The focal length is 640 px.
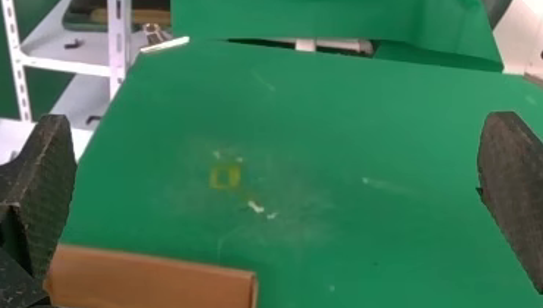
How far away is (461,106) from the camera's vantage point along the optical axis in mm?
836

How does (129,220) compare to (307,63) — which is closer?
(129,220)

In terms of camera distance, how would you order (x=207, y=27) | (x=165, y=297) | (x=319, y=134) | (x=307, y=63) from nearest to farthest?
1. (x=165, y=297)
2. (x=319, y=134)
3. (x=307, y=63)
4. (x=207, y=27)

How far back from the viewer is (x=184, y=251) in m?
0.599

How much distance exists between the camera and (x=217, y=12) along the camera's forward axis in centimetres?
137.0

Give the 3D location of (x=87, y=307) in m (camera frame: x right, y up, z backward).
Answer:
(-0.155, -0.128, -0.541)

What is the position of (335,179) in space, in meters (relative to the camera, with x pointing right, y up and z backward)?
(0.067, -0.026, -0.698)

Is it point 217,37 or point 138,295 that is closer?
point 138,295

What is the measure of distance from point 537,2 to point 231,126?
1453 millimetres

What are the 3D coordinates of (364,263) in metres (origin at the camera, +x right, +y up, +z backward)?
(0.085, -0.100, -0.610)

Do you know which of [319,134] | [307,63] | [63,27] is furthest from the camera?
[63,27]

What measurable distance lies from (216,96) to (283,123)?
9.9 centimetres

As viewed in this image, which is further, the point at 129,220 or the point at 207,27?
the point at 207,27

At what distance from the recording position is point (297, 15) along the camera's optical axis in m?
1.374

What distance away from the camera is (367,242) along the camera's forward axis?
0.631 m

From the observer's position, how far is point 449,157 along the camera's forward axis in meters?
0.747

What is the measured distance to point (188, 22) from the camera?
1.386 metres

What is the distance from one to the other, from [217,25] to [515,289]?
94.4cm

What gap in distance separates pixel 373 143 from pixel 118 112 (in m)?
0.304

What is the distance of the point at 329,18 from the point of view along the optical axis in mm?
1376

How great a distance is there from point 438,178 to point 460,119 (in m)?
0.128

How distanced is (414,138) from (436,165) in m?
0.050

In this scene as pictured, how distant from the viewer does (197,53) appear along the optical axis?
88.0 centimetres
